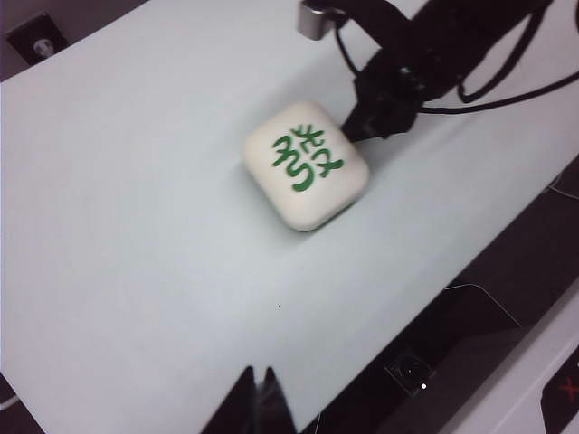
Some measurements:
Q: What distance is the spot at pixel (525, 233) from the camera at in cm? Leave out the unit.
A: 109.7
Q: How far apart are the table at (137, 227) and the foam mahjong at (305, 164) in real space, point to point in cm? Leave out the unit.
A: 17.6
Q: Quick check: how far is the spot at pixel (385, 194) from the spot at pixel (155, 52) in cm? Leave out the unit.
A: 29.8
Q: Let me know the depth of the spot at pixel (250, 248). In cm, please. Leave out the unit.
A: 40.0
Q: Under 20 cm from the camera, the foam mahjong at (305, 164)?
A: no
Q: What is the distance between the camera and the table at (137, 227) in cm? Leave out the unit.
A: 40.3
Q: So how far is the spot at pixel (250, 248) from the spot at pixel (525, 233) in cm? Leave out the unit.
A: 95.3
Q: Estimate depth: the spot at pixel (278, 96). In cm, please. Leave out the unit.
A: 45.0
